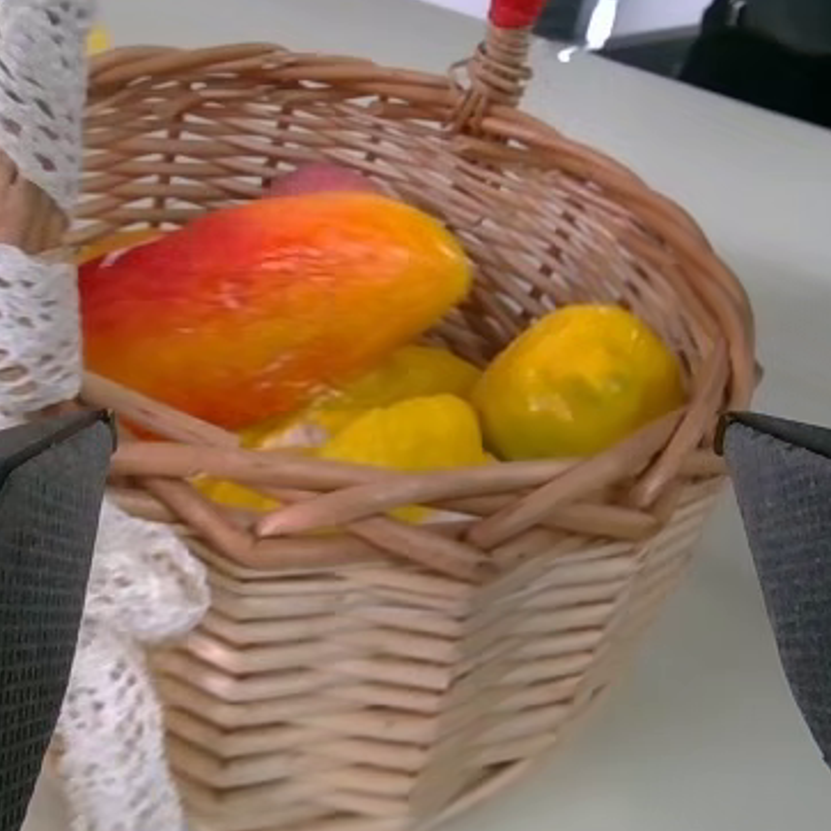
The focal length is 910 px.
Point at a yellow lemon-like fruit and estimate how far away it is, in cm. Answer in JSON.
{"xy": [588, 375], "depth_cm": 20.9}
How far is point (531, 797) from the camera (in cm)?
20.4
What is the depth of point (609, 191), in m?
0.257
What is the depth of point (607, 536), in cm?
14.5
